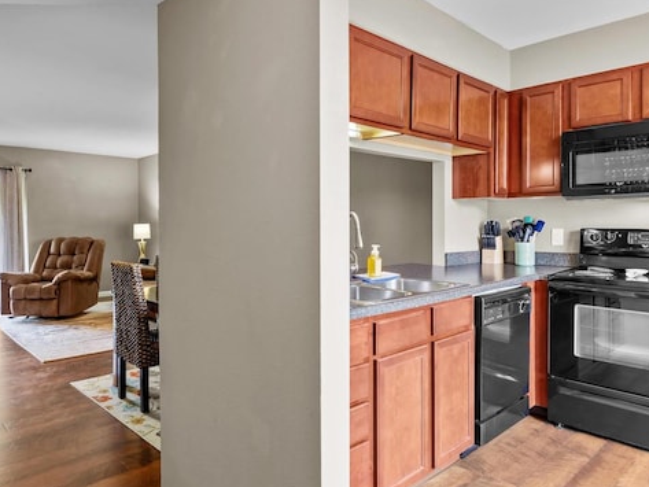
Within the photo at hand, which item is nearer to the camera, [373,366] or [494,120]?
[373,366]

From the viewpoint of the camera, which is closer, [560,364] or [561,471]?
[561,471]

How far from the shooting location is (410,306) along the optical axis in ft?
6.91

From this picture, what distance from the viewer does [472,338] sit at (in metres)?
2.52

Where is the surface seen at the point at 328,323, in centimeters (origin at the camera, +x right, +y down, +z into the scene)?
(1, 24, 149)

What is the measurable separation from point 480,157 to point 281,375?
244 centimetres

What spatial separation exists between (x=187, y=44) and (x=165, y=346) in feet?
4.17

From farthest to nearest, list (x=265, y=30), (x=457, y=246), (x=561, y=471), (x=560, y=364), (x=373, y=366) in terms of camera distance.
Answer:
(x=457, y=246) → (x=560, y=364) → (x=561, y=471) → (x=373, y=366) → (x=265, y=30)

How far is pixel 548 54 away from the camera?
338 centimetres

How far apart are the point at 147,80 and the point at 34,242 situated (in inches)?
182

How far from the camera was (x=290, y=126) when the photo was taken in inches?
59.9

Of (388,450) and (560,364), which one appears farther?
(560,364)

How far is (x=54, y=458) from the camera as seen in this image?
2553mm

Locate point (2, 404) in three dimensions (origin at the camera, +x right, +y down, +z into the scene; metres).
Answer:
(-2.26, 1.12, 3.27)

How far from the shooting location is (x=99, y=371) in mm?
4047

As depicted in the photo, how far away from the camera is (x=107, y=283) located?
26.6 feet

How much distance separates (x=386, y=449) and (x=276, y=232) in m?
1.05

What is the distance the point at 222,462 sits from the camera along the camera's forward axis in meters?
1.79

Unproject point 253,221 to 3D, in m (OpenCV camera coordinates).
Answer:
(-0.25, -0.08, 1.65)

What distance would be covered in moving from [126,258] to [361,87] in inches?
286

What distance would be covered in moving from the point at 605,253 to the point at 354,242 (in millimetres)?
1643

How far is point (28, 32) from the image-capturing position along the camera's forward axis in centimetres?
290

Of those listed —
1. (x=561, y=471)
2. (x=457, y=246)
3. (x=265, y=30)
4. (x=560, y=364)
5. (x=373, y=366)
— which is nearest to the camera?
(x=265, y=30)
